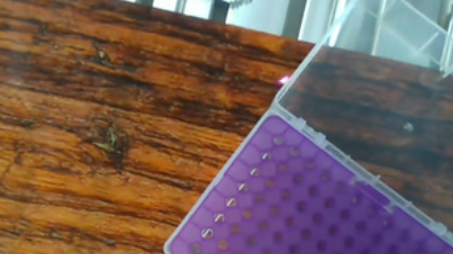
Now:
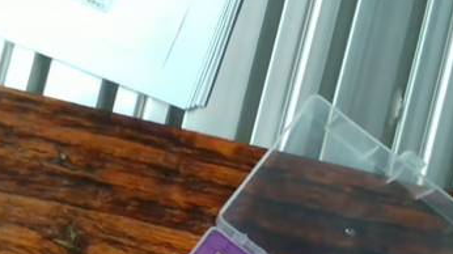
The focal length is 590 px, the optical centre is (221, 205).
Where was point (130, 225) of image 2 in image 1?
[173, 127]
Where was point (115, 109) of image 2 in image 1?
[156, 3]
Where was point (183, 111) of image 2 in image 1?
[228, 6]
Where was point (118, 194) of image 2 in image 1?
[160, 94]
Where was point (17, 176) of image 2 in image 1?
[54, 75]
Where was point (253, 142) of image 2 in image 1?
[301, 37]
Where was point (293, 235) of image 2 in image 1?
[346, 134]
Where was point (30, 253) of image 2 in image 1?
[69, 156]
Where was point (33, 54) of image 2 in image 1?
out of view
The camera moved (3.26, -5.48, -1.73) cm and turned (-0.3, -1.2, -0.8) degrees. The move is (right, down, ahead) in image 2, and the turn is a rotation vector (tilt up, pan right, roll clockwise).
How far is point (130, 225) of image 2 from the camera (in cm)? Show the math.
Same point in image 1: (173, 127)
Lens distortion: small
With the camera's turn undone = (173, 127) rotated by (0.3, 1.2, 0.8) degrees = (187, 123)
Shift in y = 123 − 225 = -102 px
Pixels from centre = 123 − 205 = -82 px
Depth = (focal length × move down − pixels from centre × move ahead) / shift = (590 × (-5.48) − (-82) × (-1.73)) / (-102) = (-3233.2 − 141.86) / (-102) = -3375.06 / (-102) = 33.1 cm
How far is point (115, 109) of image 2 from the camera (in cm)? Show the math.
Same point in image 1: (156, 3)
Lens distortion: small
With the camera's turn undone = (156, 3) rotated by (0.3, 1.2, 0.8) degrees = (171, -1)
Shift in y = -1 − 109 = -110 px
Pixels from centre = -1 − 205 = -206 px
Depth = (focal length × move down − pixels from centre × move ahead) / shift = (590 × (-5.48) − (-206) × (-1.73)) / (-110) = (-3233.2 − 356.38) / (-110) = -3589.58 / (-110) = 32.6 cm
